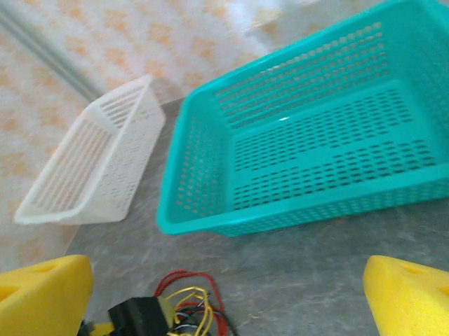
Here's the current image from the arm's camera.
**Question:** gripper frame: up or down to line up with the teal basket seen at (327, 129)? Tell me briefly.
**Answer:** The gripper should go down.

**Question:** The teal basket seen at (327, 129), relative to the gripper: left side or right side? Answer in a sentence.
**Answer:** From the hand's current position, the teal basket seen at (327, 129) is to the right.

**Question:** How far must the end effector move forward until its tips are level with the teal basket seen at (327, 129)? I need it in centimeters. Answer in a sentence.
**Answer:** The axial distance from the jaws to the teal basket seen at (327, 129) is 31.8 cm.

